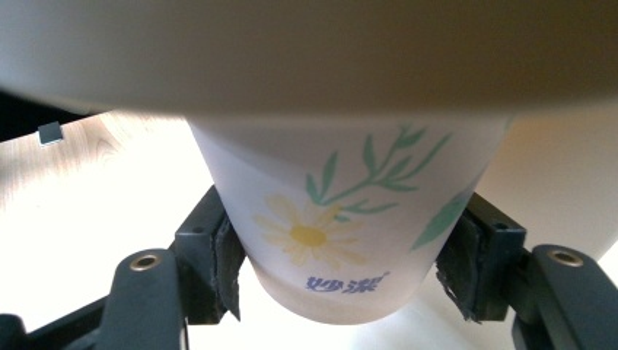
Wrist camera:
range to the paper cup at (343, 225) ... 0.056 metres.
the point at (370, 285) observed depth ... 0.069 metres.
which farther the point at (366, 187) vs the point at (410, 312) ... The point at (410, 312).
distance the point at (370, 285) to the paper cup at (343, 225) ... 0.021 metres.
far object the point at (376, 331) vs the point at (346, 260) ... The point at (376, 331).
